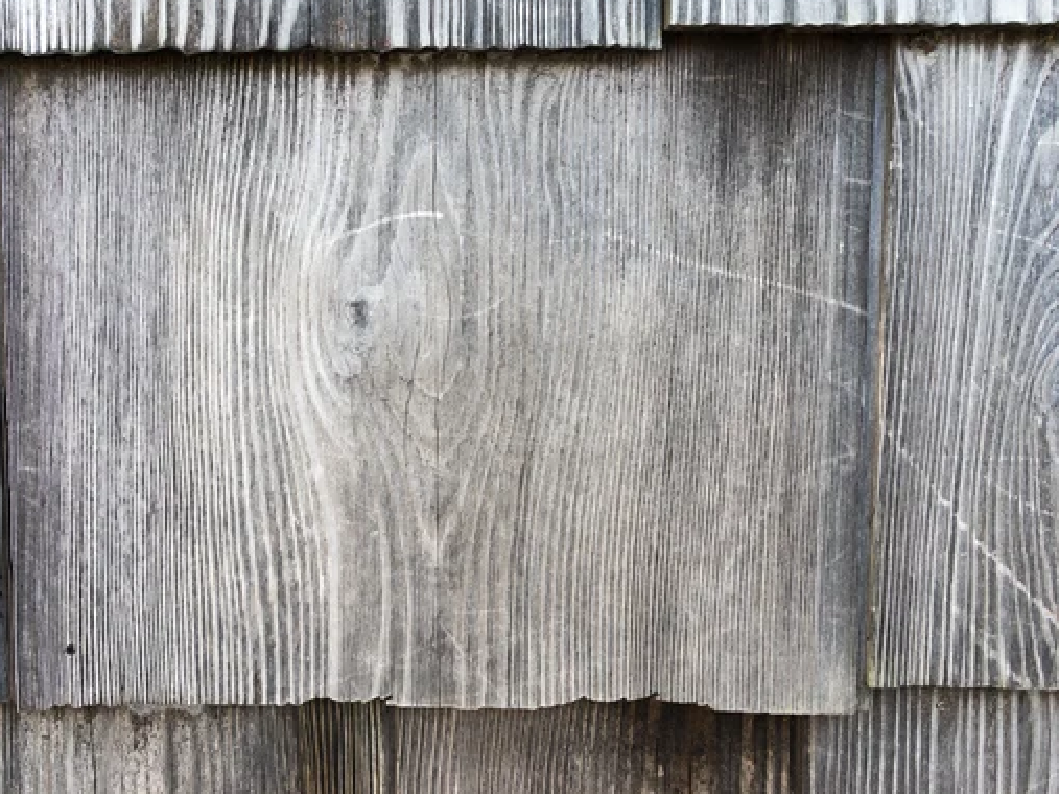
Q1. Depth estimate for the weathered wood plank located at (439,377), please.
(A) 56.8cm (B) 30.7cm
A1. B

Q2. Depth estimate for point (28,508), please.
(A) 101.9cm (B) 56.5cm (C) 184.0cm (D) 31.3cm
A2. D

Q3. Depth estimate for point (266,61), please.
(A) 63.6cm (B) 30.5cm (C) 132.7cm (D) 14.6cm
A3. B

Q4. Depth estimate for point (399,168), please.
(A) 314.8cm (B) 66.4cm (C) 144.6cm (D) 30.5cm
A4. D

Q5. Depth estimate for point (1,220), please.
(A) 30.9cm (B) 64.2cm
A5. A

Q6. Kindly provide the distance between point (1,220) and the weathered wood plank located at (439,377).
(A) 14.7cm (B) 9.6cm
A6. B

